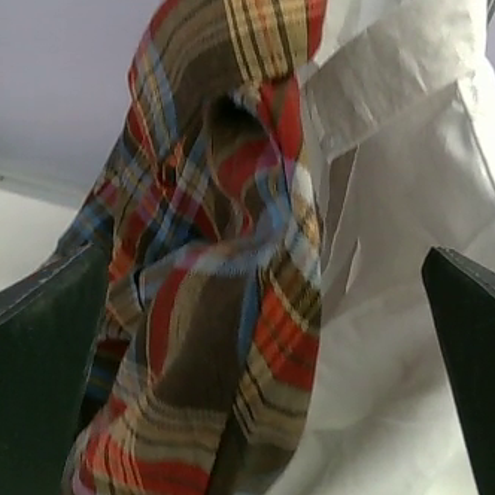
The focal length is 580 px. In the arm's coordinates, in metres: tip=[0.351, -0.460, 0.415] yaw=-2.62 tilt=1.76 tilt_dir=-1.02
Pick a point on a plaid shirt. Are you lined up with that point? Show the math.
Plaid shirt: pixel (202, 196)
Going straight down, the gripper lands at: (267, 266)
Offset right in the image ≈ -0.019 m
Offset up in the image ≈ 0.045 m
Image right, in the arm's axes = (cos(yaw), sin(yaw)) = (cos(-2.62), sin(-2.62)) = (-0.867, -0.498)
Image up, in the arm's axes = (-sin(yaw), cos(yaw)) = (0.498, -0.867)
Move = offset right · image right + offset up · image up = -0.019 · (-0.867, -0.498) + 0.045 · (0.498, -0.867) = (0.039, -0.030) m
Target = tip + move = (0.351, -0.460) + (0.039, -0.030) = (0.390, -0.490) m
Length of the move = √(0.039² + (-0.030)²) = 0.049 m
Lined up (within 0.02 m)? 0.049 ≥ 0.02, so no
